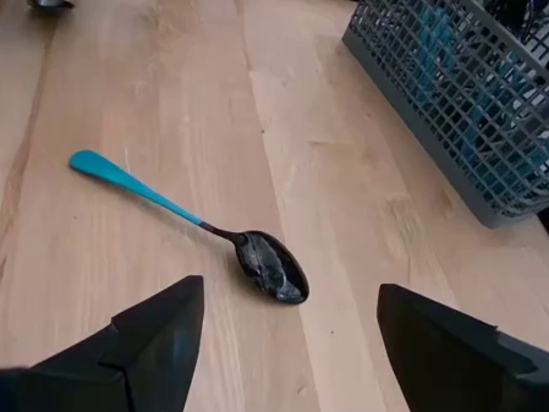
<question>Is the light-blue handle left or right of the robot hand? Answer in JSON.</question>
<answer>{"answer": "left"}</answer>
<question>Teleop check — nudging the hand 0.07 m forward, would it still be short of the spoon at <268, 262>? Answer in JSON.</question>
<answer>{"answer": true}</answer>
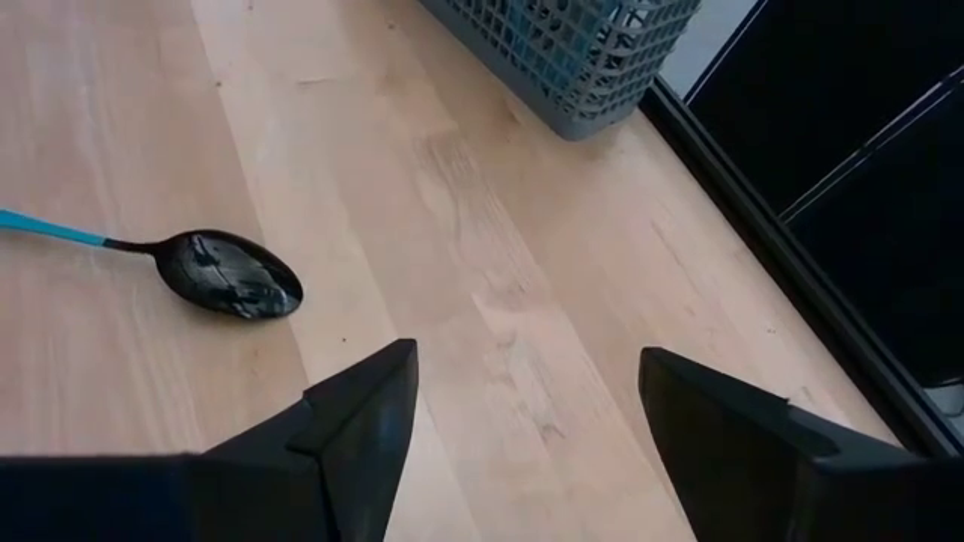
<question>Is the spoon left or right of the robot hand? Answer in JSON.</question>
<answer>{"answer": "left"}</answer>
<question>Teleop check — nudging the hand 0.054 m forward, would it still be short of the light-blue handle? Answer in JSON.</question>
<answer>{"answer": true}</answer>
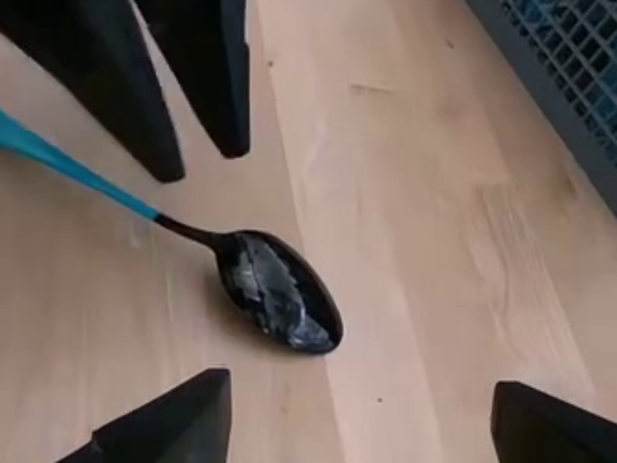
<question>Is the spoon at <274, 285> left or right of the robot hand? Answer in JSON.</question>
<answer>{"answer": "left"}</answer>
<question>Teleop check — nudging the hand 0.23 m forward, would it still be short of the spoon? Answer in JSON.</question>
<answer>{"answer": false}</answer>
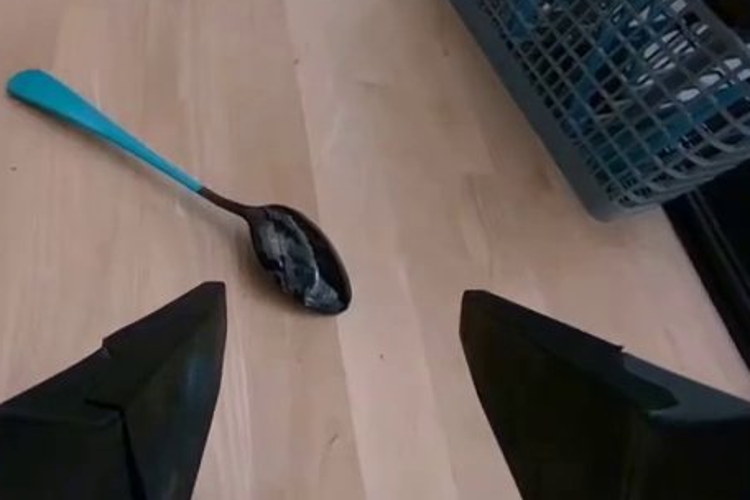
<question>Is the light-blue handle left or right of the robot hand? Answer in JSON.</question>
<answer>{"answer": "left"}</answer>
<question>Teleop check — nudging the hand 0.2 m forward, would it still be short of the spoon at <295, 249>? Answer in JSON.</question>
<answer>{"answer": false}</answer>
